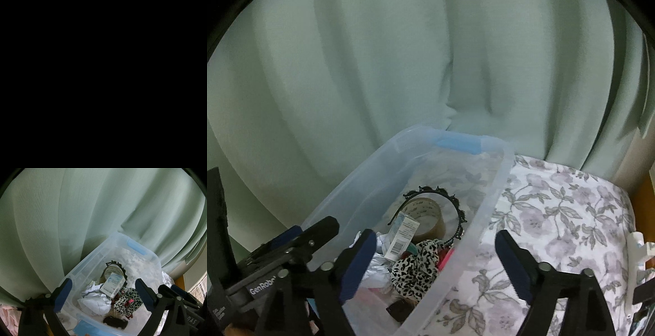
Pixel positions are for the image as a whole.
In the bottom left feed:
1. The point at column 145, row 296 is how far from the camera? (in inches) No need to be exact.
It's 3 in away.
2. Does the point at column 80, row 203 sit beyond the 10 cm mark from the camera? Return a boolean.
True
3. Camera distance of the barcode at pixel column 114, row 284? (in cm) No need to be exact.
Looks like 21 cm.
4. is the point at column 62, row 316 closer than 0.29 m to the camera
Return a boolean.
True
